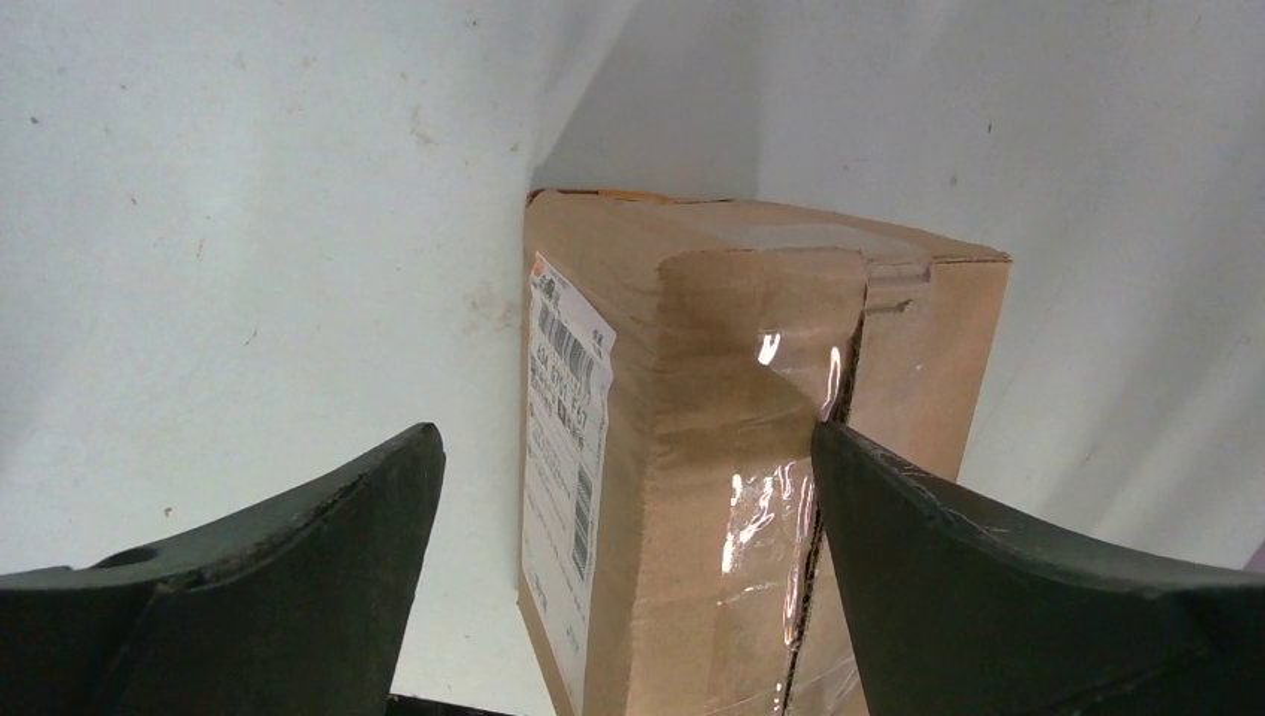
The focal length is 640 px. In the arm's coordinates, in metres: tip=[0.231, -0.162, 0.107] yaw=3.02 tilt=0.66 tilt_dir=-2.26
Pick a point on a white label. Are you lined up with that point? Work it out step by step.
White label: at (569, 334)
Spot straight below the gripper: (626, 435)
Gap right in the picture ~ -0.004 m
Gap up in the picture ~ 0.017 m
Picture right, in the arm's axes = (cos(yaw), sin(yaw)) = (cos(3.02), sin(3.02)) = (-0.993, 0.121)
Picture up, in the arm's axes = (-sin(yaw), cos(yaw)) = (-0.121, -0.993)
Move = gap right * picture right + gap up * picture up = -0.004 * (-0.993, 0.121) + 0.017 * (-0.121, -0.993) = (0.002, -0.017) m
New position = tip + move = (0.231, -0.162) + (0.002, -0.017) = (0.233, -0.179) m
Length of the move = sqrt(0.002**2 + (-0.017)**2) = 0.017 m
Lined up (within 0.02 m)? 0.017 < 0.02, so yes
